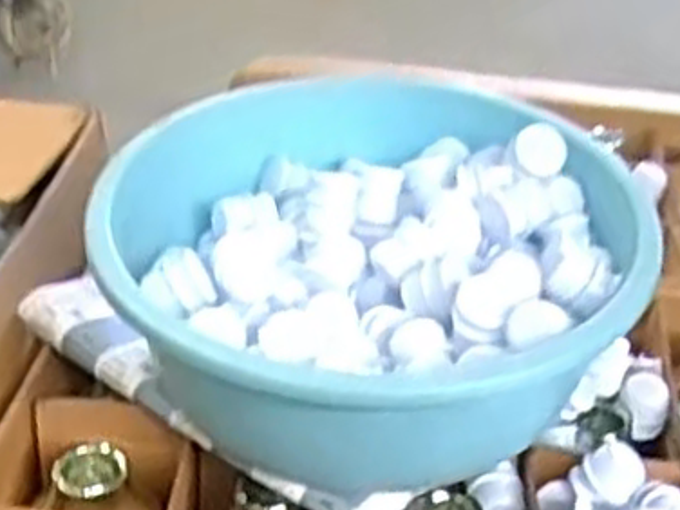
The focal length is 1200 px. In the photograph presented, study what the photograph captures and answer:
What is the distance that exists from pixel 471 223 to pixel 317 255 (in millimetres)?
107

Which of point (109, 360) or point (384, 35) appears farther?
point (384, 35)

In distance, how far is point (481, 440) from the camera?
782 mm

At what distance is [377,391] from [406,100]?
30.9 cm

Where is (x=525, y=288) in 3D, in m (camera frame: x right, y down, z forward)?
(0.116, 0.021, 0.746)

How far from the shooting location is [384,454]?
29.93 inches

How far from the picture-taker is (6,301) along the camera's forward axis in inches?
33.19

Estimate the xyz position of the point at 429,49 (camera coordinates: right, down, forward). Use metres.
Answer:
(0.203, -0.465, 2.716)

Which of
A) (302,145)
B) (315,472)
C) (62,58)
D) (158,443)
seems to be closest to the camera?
(315,472)

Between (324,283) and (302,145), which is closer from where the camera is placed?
(324,283)

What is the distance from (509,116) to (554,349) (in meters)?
0.25

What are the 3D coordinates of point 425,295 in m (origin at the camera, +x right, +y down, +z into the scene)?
(0.054, 0.026, 0.750)

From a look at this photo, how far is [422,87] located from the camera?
90.3 cm

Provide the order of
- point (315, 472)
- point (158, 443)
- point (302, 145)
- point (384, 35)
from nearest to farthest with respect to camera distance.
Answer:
point (315, 472) < point (158, 443) < point (302, 145) < point (384, 35)

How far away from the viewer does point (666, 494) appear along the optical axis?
0.78 metres

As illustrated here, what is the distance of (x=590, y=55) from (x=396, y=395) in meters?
1.84

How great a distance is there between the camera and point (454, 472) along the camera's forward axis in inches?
30.65

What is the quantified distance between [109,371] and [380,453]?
0.20 metres

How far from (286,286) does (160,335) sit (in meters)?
0.14

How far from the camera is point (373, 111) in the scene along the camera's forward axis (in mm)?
915

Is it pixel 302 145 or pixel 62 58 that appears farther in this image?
pixel 62 58

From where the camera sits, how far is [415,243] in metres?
0.79

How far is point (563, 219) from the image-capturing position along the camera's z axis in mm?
809
